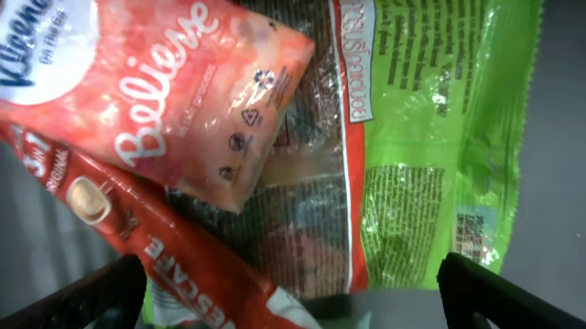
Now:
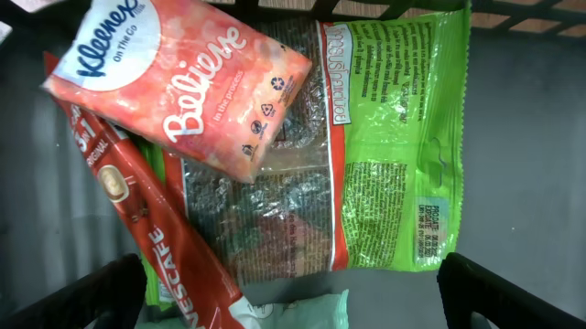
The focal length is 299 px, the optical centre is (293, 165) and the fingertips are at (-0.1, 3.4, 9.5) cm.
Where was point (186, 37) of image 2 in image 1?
[134, 22]
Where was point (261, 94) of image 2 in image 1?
[241, 96]
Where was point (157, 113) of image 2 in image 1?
[105, 131]
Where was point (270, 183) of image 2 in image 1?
[271, 197]
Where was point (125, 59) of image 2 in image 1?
[57, 60]
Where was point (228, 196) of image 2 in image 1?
[220, 213]
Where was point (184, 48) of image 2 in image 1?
[132, 39]
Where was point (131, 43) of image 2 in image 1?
[61, 37]
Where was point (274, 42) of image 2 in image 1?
[259, 19]
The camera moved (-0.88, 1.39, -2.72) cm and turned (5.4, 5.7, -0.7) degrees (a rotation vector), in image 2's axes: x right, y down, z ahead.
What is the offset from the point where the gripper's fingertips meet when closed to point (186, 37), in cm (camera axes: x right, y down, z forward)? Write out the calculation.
Same point in image 1: (134, 22)
Lens distortion: small
Corrected for the turn = (134, 22) rotated by (-5.4, -5.7, 0.7) degrees = (103, 46)
Parallax in x = 103 - 186 = -83 px
Pixels from centre = 103 - 293 = -190 px
Depth = (focal length * move right - pixels from centre * move ahead) / parallax = (299 * (-0.88) - (-190) * (-2.72)) / (-83) = (-263.12 - 516.8) / (-83) = -779.92 / (-83) = 9.4 cm
Right of the camera = (x - centre x) * depth / focal length = (186 - 293) * 9.4 / 299 = -3.4 cm
Down from the camera = (y - centre y) * depth / focal length = (37 - 165) * 9.4 / 299 = -4.0 cm
From the fingertips = (right, down, depth) - fingertips = (-3.4, -4.0, 9.4) - (-0.1, 3.4, 9.5) = (-3.3, -7.4, -0.1) cm
Between the fingers? no
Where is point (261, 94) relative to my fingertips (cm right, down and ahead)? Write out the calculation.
Same point in image 1: (241, 96)
Lens distortion: small
Corrected for the turn = (241, 96) rotated by (-5.4, -5.7, 0.7) degrees = (212, 123)
Parallax in x = 212 - 261 = -49 px
Pixels from centre = 212 - 293 = -81 px
Depth = (focal length * move right - pixels from centre * move ahead) / parallax = (299 * (-0.88) - (-81) * (-2.72)) / (-49) = (-263.12 - 220.32) / (-49) = -483.44 / (-49) = 9.9 cm
Right of the camera = (x - centre x) * depth / focal length = (261 - 293) * 9.9 / 299 = -1.1 cm
Down from the camera = (y - centre y) * depth / focal length = (94 - 165) * 9.9 / 299 = -2.4 cm
From the fingertips = (right, down, depth) - fingertips = (-1.1, -2.4, 9.9) - (-0.1, 3.4, 9.5) = (-1.0, -5.8, 0.4) cm
Between the fingers? no
